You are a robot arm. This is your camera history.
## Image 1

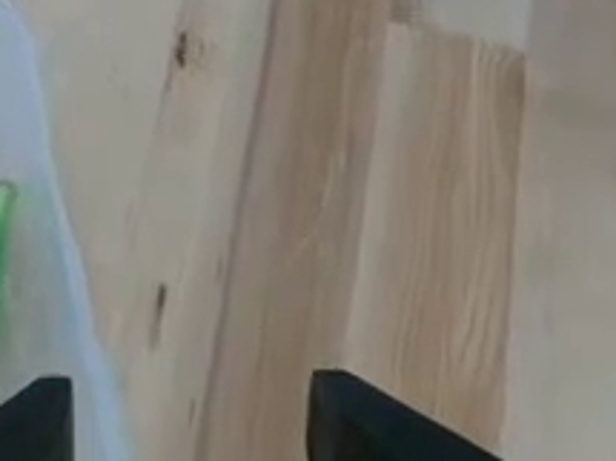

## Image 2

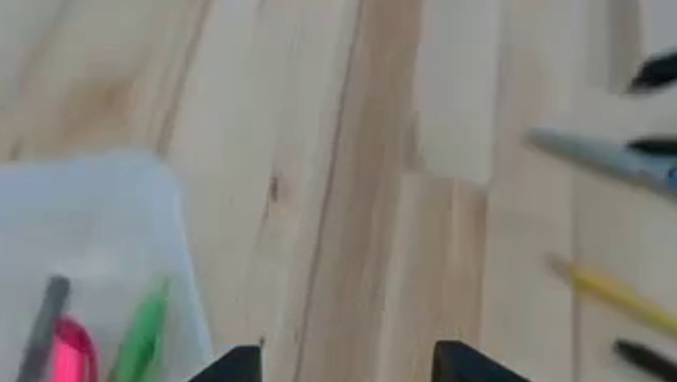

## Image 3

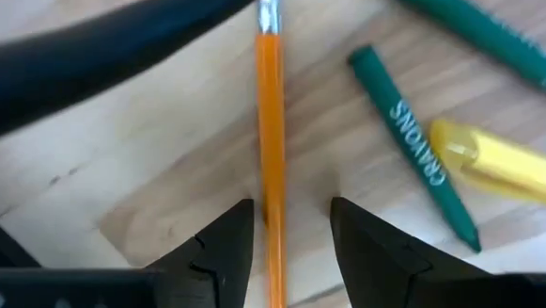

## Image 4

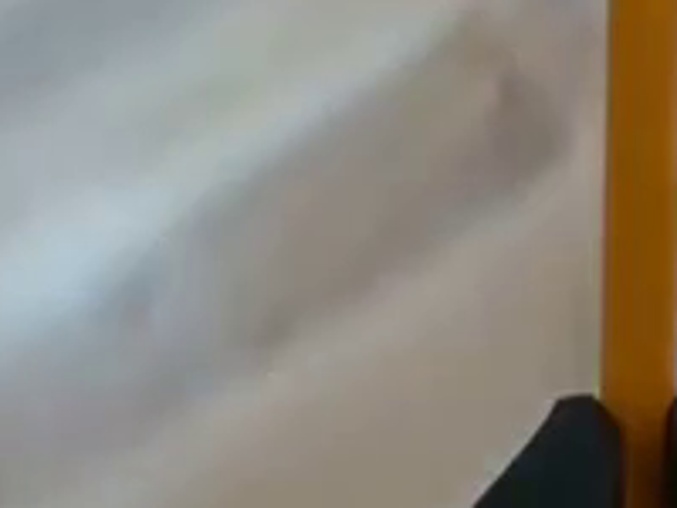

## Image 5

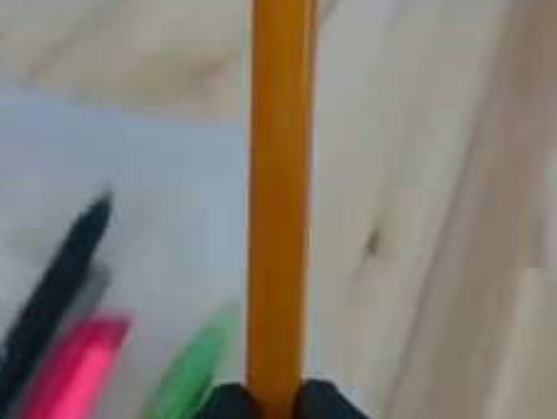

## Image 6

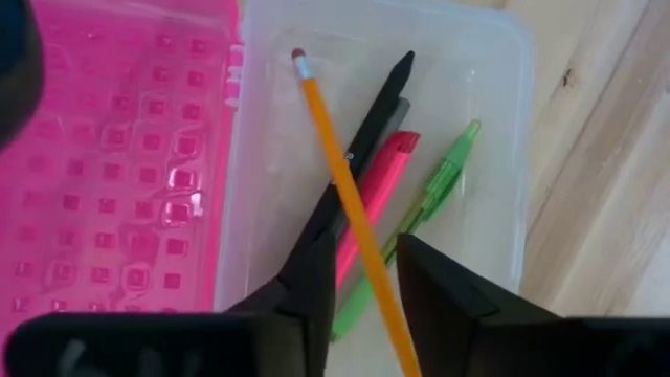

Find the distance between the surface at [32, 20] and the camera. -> 0.160 meters
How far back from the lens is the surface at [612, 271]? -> 0.199 meters
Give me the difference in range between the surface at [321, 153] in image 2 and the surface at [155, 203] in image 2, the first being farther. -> 0.053 meters
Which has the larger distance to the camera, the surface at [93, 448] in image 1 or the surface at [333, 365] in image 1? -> The surface at [333, 365] in image 1
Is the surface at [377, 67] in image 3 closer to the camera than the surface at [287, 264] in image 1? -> Yep
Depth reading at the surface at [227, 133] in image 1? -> 0.261 meters
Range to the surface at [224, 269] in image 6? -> 0.144 meters
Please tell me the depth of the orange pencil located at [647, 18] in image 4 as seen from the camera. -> 0.089 meters
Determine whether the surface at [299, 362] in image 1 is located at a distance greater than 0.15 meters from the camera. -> Yep
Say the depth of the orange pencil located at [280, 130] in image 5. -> 0.094 meters
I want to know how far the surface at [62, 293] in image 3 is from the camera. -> 0.034 meters
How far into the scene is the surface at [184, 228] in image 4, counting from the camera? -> 0.223 meters
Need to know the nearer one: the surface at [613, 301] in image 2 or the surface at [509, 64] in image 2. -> The surface at [613, 301] in image 2
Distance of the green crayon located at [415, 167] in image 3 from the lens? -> 0.100 meters
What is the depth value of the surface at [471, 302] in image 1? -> 0.265 meters
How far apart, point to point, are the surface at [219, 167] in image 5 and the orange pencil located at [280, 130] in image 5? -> 0.194 meters
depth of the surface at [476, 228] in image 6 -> 0.190 meters
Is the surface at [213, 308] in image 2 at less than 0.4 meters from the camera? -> Yep
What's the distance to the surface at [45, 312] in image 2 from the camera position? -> 0.258 meters
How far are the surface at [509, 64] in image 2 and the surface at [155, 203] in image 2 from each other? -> 0.213 meters
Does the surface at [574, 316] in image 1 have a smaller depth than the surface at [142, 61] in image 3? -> Nope
